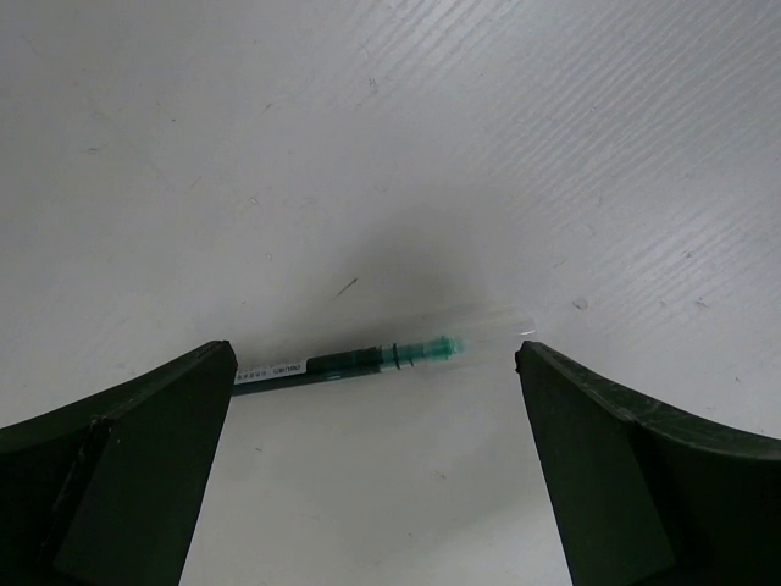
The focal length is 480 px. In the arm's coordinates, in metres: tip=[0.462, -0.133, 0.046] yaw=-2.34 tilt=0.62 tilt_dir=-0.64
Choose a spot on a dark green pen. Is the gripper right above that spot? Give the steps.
Dark green pen: at (394, 357)
Spot straight below the gripper: (384, 324)
Offset right in the picture: about 0.003 m
Offset up in the picture: about -0.011 m
Picture right, in the arm's axes = (cos(yaw), sin(yaw)) = (cos(-2.34), sin(-2.34)) = (-0.696, -0.718)
Picture up, in the arm's axes = (-sin(yaw), cos(yaw)) = (0.718, -0.696)
Move = offset right * picture right + offset up * picture up = 0.003 * (-0.696, -0.718) + (-0.011) * (0.718, -0.696) = (-0.010, 0.006) m
New position = tip + move = (0.462, -0.133) + (-0.010, 0.006) = (0.452, -0.127) m
Distance to move = sqrt((-0.010)^2 + 0.006^2) = 0.012 m
Lined up (within 0.02 m)? 0.012 < 0.02, so yes
